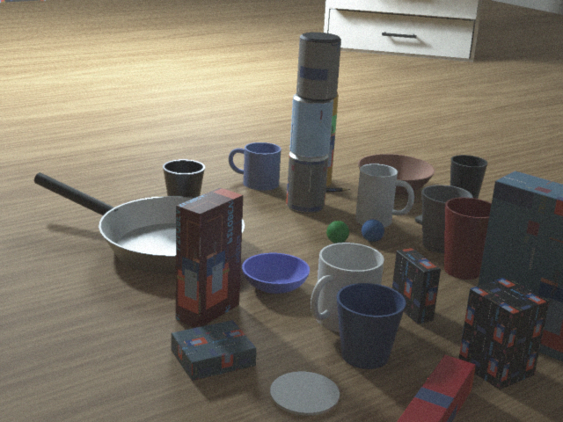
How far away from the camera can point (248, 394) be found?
1.02 m

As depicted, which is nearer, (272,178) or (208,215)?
(208,215)

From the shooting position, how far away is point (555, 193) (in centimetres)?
108.6

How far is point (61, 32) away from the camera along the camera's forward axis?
9.774 ft

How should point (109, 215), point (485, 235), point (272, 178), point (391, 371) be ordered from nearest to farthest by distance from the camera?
point (391, 371)
point (485, 235)
point (109, 215)
point (272, 178)

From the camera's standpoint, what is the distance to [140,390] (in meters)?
1.02

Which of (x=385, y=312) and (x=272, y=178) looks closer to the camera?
(x=385, y=312)

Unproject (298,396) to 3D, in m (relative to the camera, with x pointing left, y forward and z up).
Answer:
(-0.021, 1.015, -0.229)

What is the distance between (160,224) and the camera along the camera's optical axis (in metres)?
1.47

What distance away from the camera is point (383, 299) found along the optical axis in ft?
3.67

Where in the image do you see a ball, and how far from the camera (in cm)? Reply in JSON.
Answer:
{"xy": [338, 232], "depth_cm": 141.7}

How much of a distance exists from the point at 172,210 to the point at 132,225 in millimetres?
80

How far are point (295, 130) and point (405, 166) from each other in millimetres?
345

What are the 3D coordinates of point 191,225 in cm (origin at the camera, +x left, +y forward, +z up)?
(12.1, 110.1, -1.9)

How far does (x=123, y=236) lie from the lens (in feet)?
4.63

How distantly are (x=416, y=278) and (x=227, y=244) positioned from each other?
0.907 ft

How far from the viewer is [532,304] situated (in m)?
1.04

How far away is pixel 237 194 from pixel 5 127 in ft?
3.25
